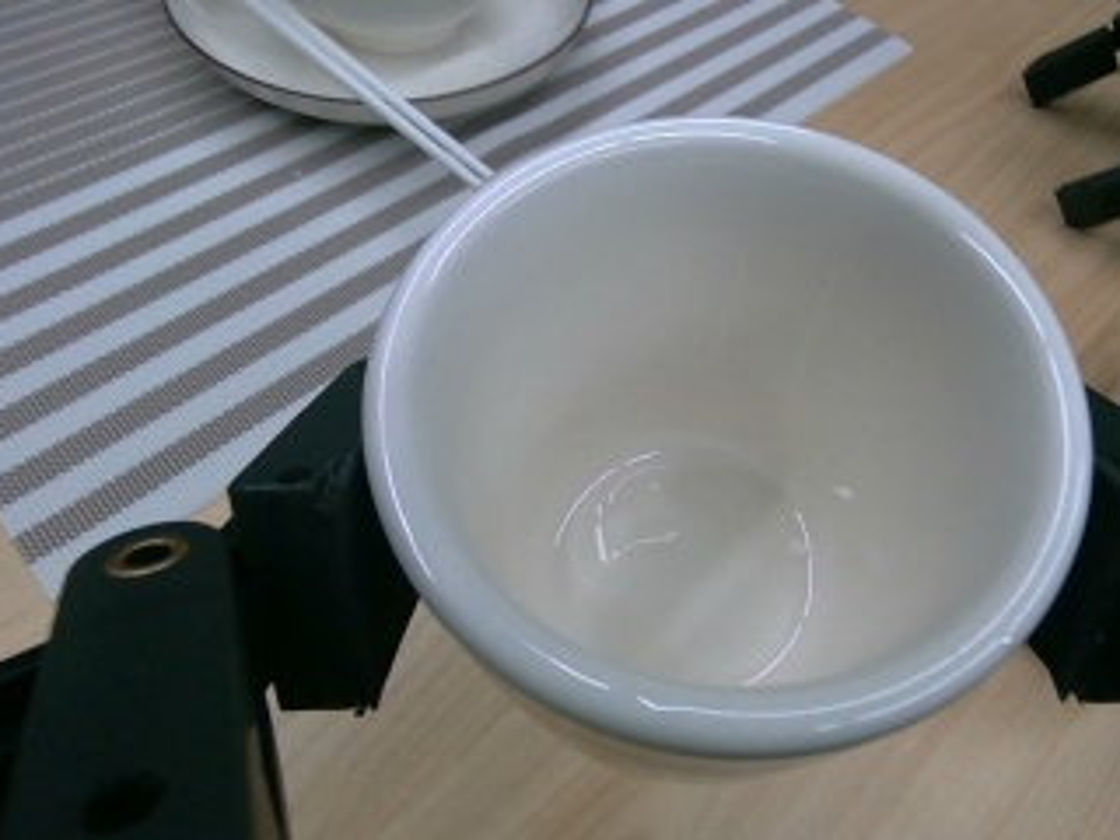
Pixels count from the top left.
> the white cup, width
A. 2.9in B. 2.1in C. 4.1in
A. 2.9in
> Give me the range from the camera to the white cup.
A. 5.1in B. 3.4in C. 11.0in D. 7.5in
A. 5.1in
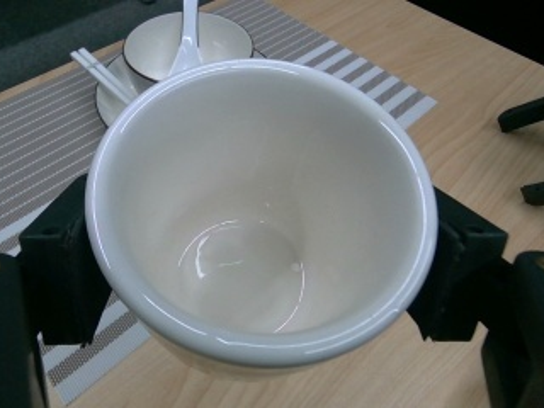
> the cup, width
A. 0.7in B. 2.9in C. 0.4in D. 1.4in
B. 2.9in
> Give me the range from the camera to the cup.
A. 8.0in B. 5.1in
B. 5.1in
